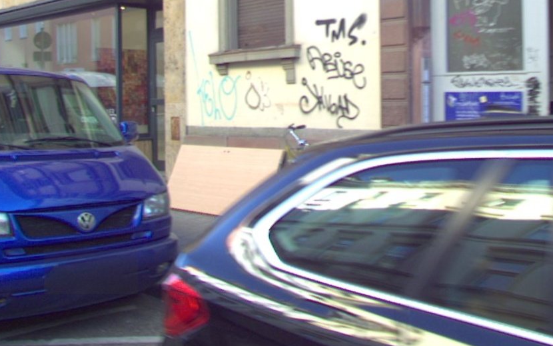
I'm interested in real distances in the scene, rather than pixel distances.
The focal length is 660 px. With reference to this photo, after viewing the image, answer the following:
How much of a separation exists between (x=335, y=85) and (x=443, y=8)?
4.77 ft

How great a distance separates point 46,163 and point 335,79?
3.40 m

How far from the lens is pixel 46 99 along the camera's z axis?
6.31m

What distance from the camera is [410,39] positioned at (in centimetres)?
632

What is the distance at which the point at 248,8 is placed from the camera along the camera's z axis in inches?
325

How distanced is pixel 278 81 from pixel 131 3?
12.4ft

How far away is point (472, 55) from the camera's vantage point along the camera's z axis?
7.13 m

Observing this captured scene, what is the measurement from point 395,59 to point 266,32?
2220 millimetres

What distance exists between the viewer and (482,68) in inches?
288

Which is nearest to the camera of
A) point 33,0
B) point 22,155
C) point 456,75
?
point 22,155

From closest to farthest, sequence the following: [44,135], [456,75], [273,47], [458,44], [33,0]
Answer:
[44,135]
[456,75]
[458,44]
[273,47]
[33,0]

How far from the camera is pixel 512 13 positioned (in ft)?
25.4

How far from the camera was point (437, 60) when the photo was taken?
20.9 ft

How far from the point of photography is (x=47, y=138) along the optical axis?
16.8ft

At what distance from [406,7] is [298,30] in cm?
156

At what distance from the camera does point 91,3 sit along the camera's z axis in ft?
34.5

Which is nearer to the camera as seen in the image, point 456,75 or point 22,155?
point 22,155

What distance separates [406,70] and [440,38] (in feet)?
1.53

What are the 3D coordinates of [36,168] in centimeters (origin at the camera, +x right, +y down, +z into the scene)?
(-157, -4, 456)

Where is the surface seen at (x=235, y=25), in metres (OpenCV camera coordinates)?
(-0.51, -1.83, 8.43)

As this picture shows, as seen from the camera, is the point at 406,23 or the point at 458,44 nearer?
the point at 406,23

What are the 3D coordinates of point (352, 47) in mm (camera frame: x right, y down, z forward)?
(809, -1286, 6886)

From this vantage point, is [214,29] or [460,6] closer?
[460,6]
